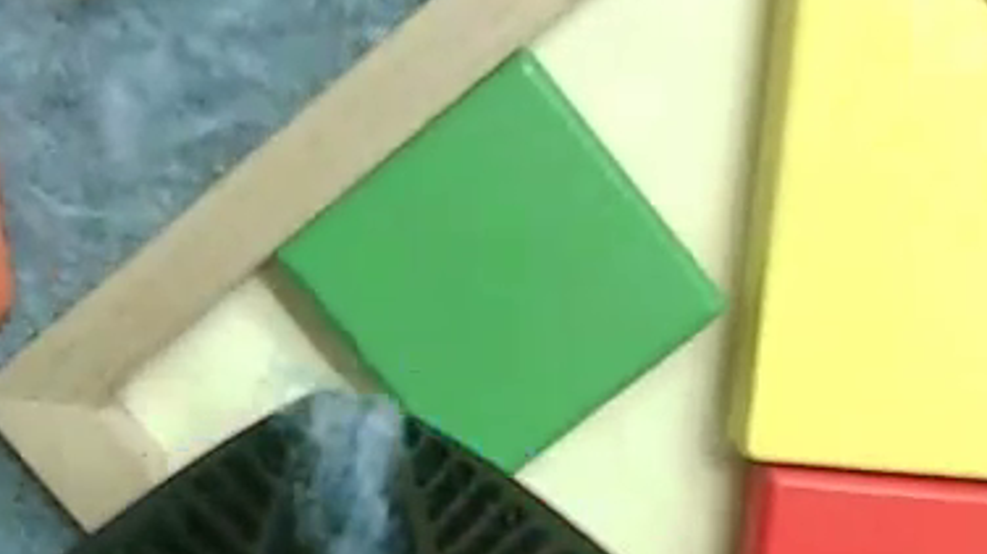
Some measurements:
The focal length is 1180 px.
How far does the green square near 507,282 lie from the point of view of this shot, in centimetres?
12.8 centimetres
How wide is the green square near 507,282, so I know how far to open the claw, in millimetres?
35 millimetres
